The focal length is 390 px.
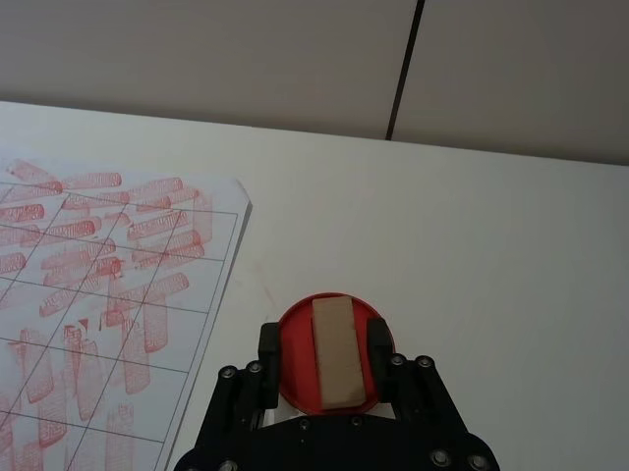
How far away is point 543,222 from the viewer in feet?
0.861

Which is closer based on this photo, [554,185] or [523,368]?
[523,368]

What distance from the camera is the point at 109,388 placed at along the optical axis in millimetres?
197

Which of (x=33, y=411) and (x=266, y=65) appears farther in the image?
(x=266, y=65)

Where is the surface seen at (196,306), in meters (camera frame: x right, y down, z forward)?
(-0.069, 0.041, 0.220)

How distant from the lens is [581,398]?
0.204 metres

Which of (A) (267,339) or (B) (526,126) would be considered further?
(B) (526,126)

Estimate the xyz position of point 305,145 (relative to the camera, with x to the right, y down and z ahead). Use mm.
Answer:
(-9, -68, 291)

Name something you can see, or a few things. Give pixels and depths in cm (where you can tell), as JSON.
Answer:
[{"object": "red dish", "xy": [296, 339], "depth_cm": 18.2}, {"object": "stamp", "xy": [336, 354]}]

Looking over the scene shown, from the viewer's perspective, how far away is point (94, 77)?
0.315m

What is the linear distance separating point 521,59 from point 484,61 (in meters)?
0.024

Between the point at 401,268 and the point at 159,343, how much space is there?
0.146m

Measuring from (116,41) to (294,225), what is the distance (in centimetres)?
20.0

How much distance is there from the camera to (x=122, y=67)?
30.5 centimetres

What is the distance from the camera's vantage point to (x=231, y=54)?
0.937ft

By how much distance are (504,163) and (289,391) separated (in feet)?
0.760

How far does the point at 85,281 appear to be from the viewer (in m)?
0.223

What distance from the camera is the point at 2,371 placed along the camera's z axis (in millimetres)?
200
